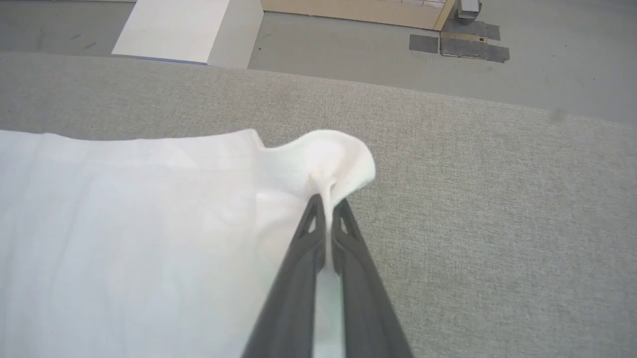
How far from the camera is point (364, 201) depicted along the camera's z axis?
0.161 meters

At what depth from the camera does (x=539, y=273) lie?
0.144m

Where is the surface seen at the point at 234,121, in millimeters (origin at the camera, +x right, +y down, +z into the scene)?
(-65, -44, 190)

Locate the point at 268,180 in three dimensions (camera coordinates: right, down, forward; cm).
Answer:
(-3.1, 0.1, 15.0)

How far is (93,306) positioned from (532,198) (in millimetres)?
293

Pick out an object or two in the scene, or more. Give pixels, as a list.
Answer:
- white hem [339, 159]

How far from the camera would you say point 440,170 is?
168mm

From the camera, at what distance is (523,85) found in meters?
0.562

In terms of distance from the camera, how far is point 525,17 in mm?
612

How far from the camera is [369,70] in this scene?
1.980 feet

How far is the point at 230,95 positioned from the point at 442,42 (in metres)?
0.623

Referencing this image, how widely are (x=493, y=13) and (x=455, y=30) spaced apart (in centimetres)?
12.2

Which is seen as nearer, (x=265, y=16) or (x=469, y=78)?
(x=469, y=78)

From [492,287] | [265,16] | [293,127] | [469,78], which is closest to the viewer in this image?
[492,287]

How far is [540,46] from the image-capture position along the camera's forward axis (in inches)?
23.13

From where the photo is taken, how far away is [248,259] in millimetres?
143

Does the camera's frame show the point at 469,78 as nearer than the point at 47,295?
No

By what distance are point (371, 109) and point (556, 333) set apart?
0.182 m
